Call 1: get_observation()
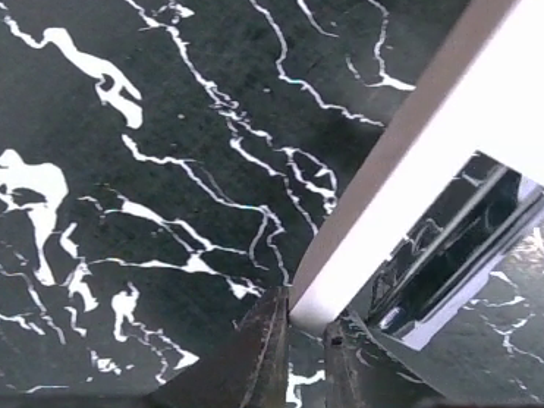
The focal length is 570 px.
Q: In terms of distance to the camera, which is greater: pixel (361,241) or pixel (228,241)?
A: Pixel (228,241).
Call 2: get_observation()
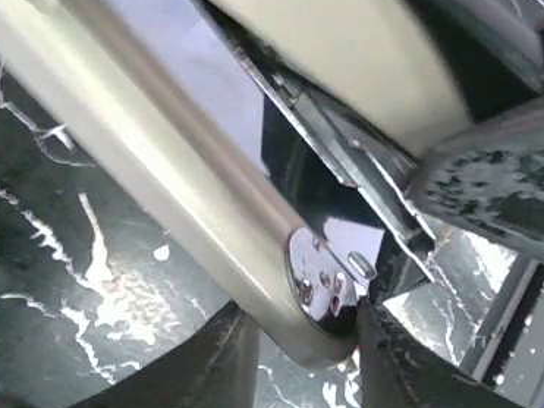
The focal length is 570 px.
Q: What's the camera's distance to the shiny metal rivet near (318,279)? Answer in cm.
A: 12.9 centimetres.
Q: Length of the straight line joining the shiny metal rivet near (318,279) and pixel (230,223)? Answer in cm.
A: 2.9 centimetres.
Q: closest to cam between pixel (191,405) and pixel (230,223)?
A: Pixel (191,405).
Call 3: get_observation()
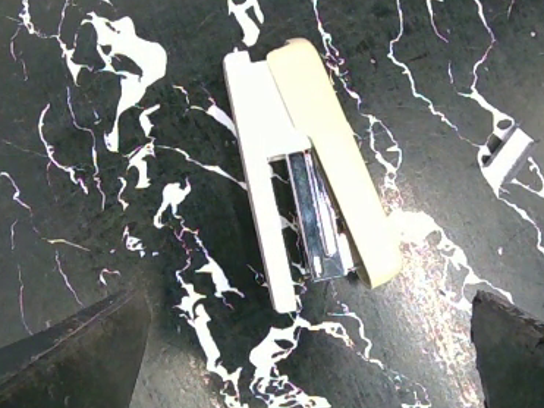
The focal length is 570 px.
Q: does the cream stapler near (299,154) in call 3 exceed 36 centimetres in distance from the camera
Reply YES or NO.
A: NO.
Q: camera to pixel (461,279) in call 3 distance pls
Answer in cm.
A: 25.0 centimetres.
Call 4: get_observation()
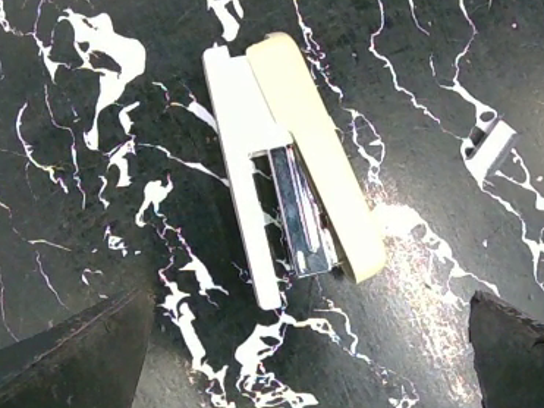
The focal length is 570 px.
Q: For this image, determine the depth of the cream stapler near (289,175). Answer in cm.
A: 22.5 centimetres.
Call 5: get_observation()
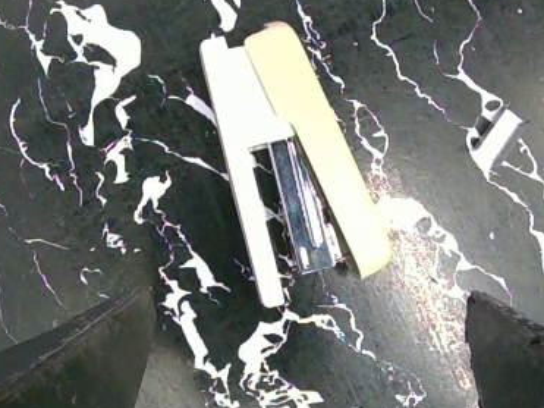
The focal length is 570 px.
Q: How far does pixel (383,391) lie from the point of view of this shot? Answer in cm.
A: 24.2 centimetres.
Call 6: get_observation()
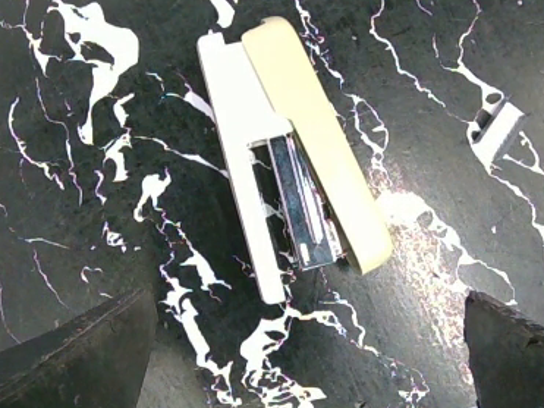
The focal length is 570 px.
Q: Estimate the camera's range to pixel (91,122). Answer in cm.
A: 24.0 centimetres.
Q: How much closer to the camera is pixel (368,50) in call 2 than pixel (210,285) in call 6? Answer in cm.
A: 14.9 centimetres.
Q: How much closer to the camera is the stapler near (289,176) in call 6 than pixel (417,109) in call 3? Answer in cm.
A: 3.5 centimetres.
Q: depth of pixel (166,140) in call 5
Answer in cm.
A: 24.1 centimetres.
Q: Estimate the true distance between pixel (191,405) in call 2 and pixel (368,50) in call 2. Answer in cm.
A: 5.9 centimetres.
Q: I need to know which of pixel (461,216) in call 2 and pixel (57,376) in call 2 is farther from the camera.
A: Pixel (57,376) in call 2.
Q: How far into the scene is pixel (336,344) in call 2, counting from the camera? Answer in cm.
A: 13.0 centimetres.
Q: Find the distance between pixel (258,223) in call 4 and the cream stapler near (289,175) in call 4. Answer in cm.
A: 2.3 centimetres.
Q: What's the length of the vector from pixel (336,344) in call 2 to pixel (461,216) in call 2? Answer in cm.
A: 5.0 centimetres.
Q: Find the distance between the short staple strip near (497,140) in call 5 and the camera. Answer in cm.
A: 24.7 centimetres.
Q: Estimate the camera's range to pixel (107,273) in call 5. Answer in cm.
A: 23.9 centimetres.
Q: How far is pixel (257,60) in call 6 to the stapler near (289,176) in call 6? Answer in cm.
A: 4.4 centimetres.
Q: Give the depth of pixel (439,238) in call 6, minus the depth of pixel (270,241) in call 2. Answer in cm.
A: 12.6 centimetres.
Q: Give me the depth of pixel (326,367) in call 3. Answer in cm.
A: 24.7 centimetres.
